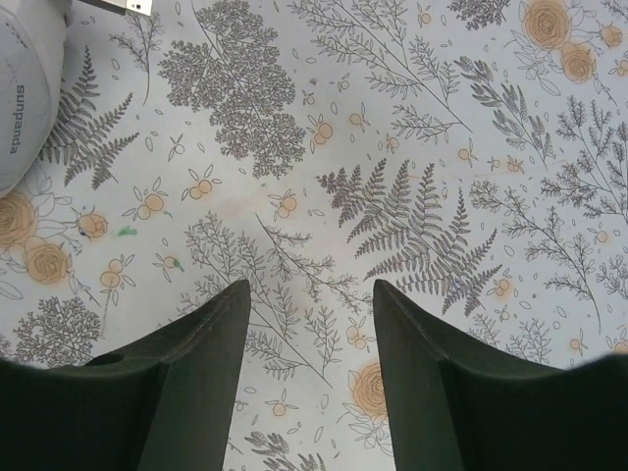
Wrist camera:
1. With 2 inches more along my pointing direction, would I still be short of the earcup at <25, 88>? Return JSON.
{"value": true}
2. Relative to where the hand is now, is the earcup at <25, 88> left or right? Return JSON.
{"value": "left"}
